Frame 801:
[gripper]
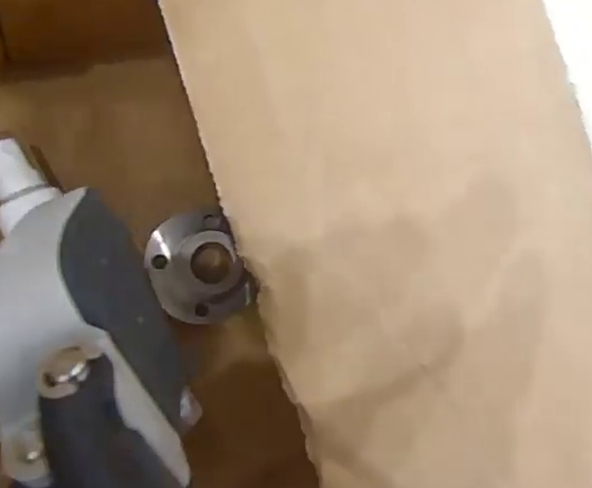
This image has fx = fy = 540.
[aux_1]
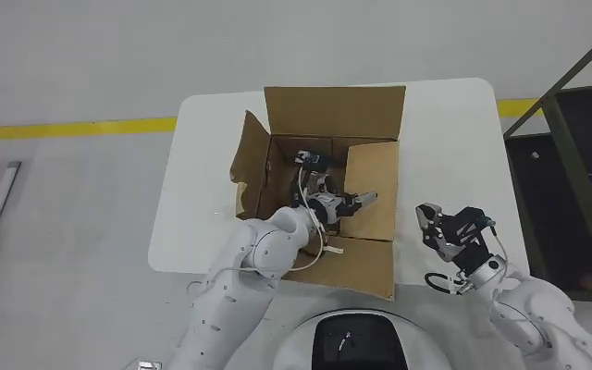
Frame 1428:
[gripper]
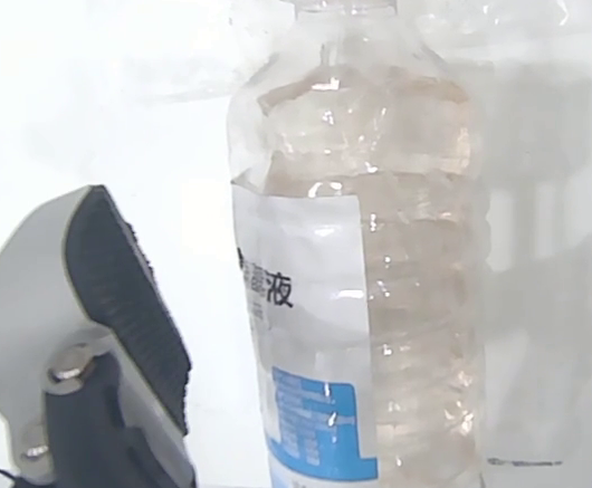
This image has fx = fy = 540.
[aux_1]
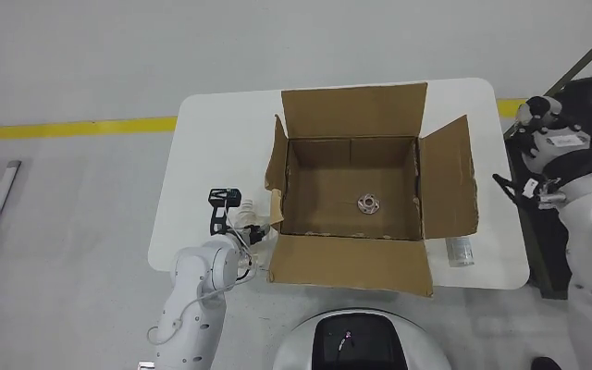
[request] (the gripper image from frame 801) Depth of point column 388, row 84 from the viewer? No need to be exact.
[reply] 0.16 meters
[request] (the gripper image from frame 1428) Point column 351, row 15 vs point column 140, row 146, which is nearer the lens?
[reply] point column 351, row 15
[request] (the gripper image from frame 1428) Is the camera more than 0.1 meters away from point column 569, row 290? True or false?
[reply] true
